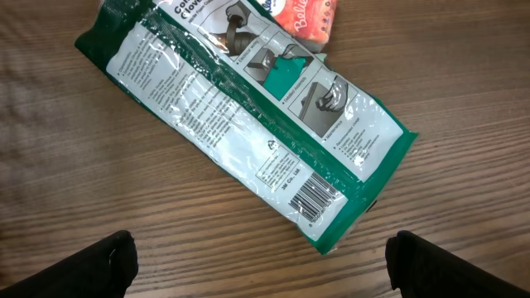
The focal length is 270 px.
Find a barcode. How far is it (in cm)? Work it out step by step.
Position in the image: (315, 195)
Endpoints: (300, 214), (327, 182)
Span in pixels = √((327 - 300)² + (214 - 182)²) = 42 px
Real span ≈ 3.6 cm
Depth = focal length · real span / span in pixels = 270 · 3.6 / 42 = 23.1 cm
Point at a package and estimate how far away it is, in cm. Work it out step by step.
Position in the image: (306, 139)
Endpoints: (200, 148), (291, 38)
Span in pixels = √((291 - 200)² + (148 - 38)²) = 143 px
Real span ≈ 11.9 cm
Depth = focal length · real span / span in pixels = 270 · 11.9 / 143 = 22.5 cm
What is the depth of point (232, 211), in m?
0.254
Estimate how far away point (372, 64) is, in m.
0.283
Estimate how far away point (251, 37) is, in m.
0.217
